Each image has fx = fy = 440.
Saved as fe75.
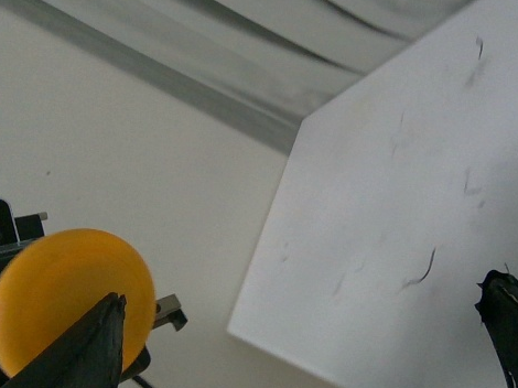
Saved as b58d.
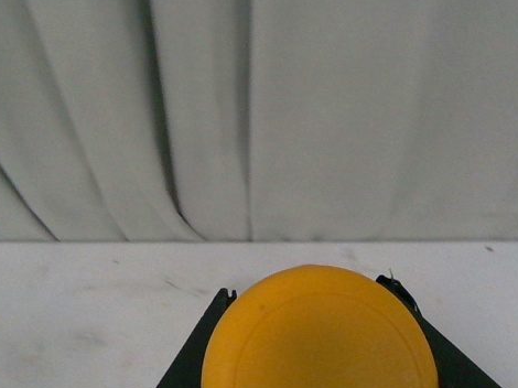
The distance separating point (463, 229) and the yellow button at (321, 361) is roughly forty-two centimetres.
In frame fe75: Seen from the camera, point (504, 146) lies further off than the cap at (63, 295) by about thirty centimetres.
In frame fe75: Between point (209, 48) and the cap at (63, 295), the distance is seventy centimetres.
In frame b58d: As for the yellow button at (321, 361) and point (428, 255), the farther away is point (428, 255).
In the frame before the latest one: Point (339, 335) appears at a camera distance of fifty-one centimetres.
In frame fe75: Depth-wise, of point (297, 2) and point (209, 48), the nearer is point (297, 2).
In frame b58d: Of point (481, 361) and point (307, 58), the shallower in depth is point (307, 58).
